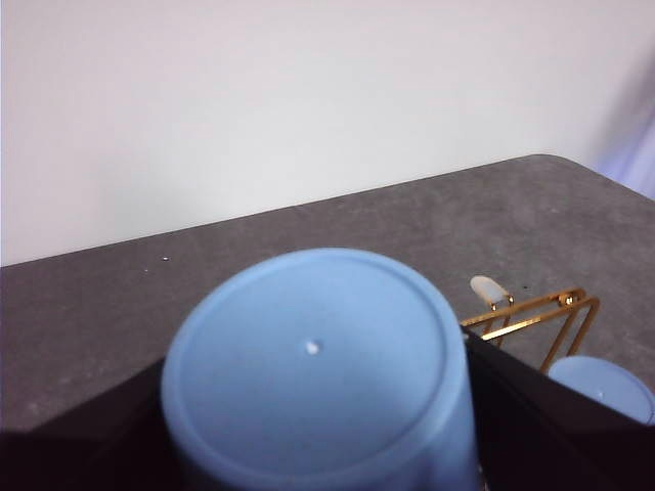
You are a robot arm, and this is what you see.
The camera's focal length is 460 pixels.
Question: What's the z-distance of the surface at [292, 146] from the camera?
a) 111 centimeters b) 65 centimeters
Answer: b

Question: What's the z-distance of the surface at [475, 411] from the camera?
a) 11 centimeters b) 21 centimeters
Answer: a

Question: What's the z-distance of the surface at [157, 97] from the camera?
a) 53 centimeters b) 26 centimeters
Answer: a

Question: What's the z-distance of the surface at [32, 389] from the camera?
a) 43 centimeters b) 23 centimeters
Answer: a

Question: What's the z-distance of the surface at [535, 48] from the camera?
a) 164 centimeters b) 76 centimeters
Answer: b

Question: What's the z-distance of the surface at [145, 307] from the camera?
a) 11 centimeters b) 24 centimeters c) 52 centimeters
Answer: c

Question: In the actual world, the surface at [475, 411] is how far from the surface at [535, 48]?
a) 41 centimeters b) 80 centimeters c) 154 centimeters
Answer: b

Question: How far would I have to move to get from the surface at [292, 146] to the surface at [157, 97] in a straight line?
a) 19 centimeters b) 10 centimeters
Answer: a

